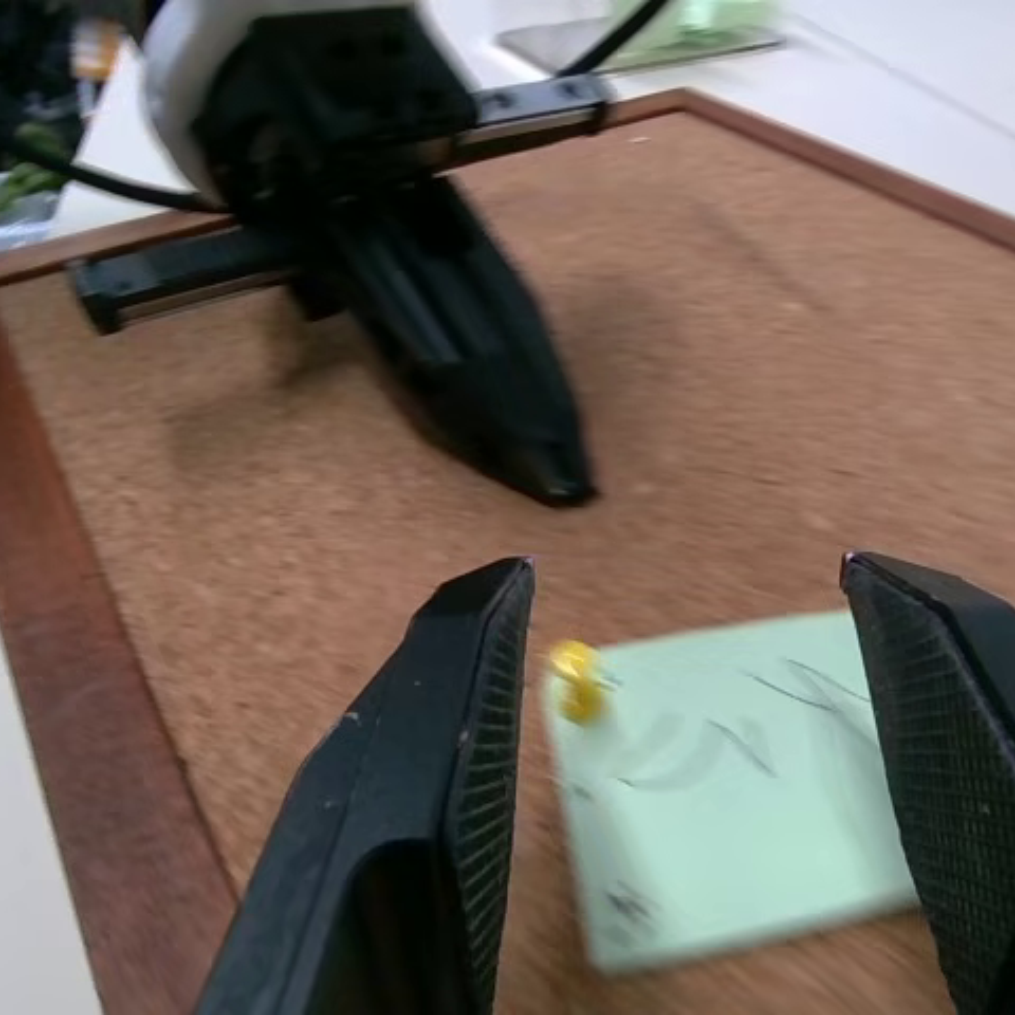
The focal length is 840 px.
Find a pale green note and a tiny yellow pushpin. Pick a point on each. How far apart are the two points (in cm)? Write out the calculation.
Pale green note: at (724, 791), depth ≈ 12.4 cm
Tiny yellow pushpin: at (571, 660), depth ≈ 12.8 cm
Difference in the image plane ≈ 3.0 cm
Depth difference = 12.8 − 12.4 = 0.4 cm
Total distance = √(difference in the image plane² + depth difference²) = √(3.0² + 0.4²) = 3.0 cm
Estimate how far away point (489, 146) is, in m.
0.190
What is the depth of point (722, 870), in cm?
11.6
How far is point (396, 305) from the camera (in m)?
0.167
